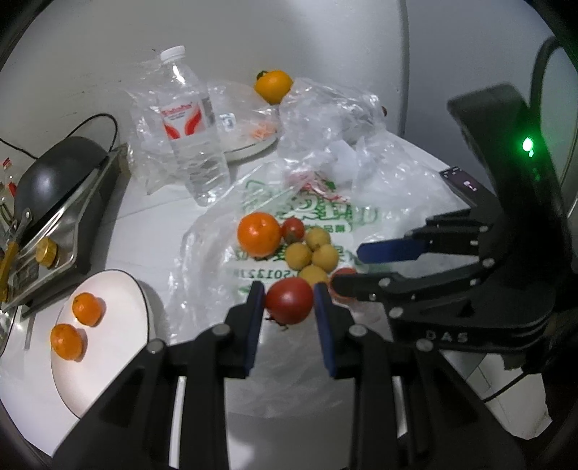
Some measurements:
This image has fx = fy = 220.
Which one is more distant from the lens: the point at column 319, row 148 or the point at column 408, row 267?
point at column 319, row 148
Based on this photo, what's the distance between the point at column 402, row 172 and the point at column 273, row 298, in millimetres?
248
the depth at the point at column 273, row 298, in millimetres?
116
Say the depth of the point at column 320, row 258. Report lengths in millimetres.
196
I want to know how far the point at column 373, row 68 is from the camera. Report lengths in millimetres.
577
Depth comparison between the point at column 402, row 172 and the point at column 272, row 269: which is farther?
point at column 402, row 172
